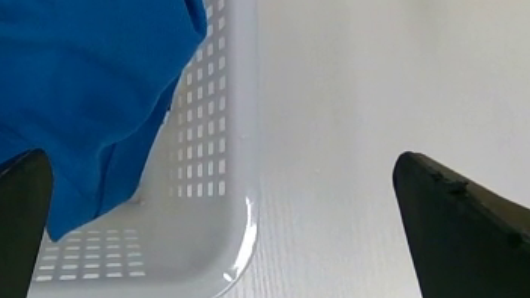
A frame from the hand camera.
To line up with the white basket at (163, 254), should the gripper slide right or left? left
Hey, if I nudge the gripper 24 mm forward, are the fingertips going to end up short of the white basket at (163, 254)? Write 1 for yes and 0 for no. 1
